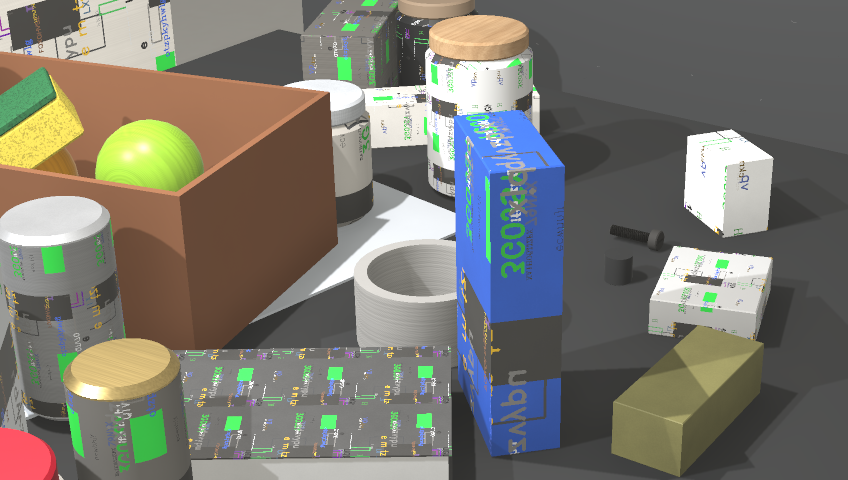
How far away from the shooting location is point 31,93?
1.010 meters

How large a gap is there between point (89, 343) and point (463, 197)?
23.5 cm

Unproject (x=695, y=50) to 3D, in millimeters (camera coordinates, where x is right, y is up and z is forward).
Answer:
(252, 176, 1339)

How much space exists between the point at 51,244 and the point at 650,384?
0.348m

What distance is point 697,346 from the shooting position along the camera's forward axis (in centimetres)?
86.1

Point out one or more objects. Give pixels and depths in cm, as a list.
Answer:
- box (509,279): 77.6 cm

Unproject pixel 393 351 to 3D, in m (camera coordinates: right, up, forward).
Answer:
(-0.018, -0.067, 0.869)

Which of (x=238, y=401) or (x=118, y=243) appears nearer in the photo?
(x=238, y=401)

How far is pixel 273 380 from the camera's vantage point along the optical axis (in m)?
0.841

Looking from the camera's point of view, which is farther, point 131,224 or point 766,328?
point 766,328

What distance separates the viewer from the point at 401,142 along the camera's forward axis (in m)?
1.262

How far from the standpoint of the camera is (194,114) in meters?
1.080

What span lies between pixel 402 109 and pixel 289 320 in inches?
12.87

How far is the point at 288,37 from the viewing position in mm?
1566

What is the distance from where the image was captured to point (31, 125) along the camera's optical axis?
0.993m

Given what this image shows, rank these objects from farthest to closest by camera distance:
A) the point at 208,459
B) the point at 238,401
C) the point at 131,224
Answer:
the point at 131,224 → the point at 238,401 → the point at 208,459

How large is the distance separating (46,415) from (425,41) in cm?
59.8

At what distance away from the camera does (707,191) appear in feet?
3.573
